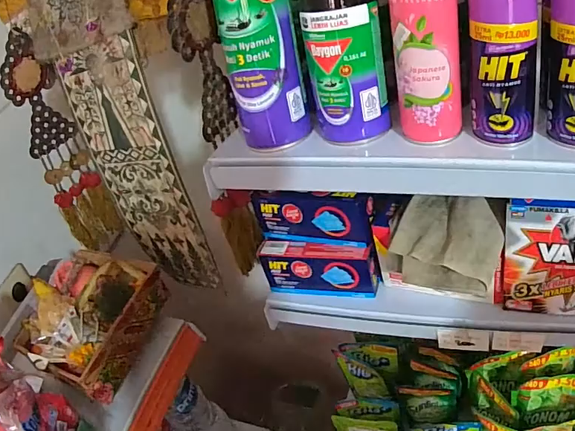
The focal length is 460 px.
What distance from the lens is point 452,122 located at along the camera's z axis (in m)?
0.35

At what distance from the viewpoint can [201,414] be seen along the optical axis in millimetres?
785

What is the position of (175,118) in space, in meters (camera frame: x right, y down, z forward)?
(-0.250, -0.201, 0.954)

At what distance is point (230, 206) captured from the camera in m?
0.51

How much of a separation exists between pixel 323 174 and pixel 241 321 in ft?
3.39

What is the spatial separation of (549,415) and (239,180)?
53.6cm

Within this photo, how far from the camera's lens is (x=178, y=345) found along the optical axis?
2.040ft

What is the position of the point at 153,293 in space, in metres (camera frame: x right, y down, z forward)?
(-0.190, 0.103, 0.607)

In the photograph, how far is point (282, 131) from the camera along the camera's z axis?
0.41 m

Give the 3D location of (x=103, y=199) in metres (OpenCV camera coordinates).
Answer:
(-0.312, -0.025, 0.719)

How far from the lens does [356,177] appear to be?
0.38 metres

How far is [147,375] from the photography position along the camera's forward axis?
0.60m

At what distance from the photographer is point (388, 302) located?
0.50 metres

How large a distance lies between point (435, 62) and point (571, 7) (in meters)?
0.11

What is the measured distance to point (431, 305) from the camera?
0.47 meters
